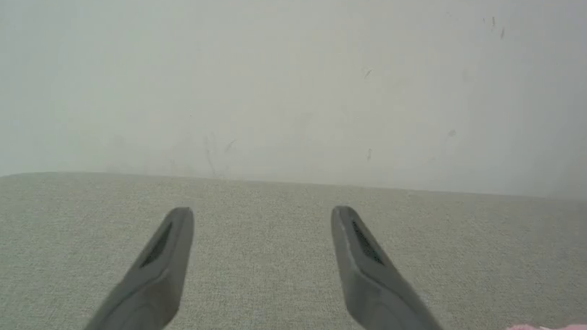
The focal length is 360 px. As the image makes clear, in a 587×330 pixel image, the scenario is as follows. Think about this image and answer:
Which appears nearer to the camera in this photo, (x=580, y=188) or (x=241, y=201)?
(x=241, y=201)

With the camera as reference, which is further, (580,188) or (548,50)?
(580,188)

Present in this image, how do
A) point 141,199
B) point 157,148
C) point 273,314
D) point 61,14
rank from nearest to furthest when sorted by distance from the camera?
point 273,314, point 141,199, point 61,14, point 157,148

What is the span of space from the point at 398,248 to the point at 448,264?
1.69 inches

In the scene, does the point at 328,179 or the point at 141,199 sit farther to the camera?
the point at 328,179

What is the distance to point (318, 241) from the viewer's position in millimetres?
328

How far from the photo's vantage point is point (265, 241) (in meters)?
0.32

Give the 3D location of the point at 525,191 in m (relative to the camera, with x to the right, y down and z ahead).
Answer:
(0.410, 0.047, 0.644)

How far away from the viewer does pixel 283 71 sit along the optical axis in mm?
528

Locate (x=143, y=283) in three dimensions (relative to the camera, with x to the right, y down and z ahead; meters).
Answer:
(-0.031, 0.025, 0.072)

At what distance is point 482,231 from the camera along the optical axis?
0.37 m

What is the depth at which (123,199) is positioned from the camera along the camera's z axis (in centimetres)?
38.0

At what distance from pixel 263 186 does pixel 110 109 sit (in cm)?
29.2

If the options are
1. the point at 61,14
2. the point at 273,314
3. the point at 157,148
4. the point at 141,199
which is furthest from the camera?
the point at 157,148

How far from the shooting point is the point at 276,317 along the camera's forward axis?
0.24 meters

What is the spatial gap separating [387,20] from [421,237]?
313mm

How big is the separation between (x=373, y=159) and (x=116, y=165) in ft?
1.41

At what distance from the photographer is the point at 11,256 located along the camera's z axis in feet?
0.93

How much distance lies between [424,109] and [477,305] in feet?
1.18

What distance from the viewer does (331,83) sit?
541 millimetres

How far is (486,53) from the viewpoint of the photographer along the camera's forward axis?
0.53 metres

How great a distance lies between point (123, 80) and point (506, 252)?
1.739ft

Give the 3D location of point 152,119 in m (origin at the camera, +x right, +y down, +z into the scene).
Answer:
(-0.222, -0.071, 0.550)
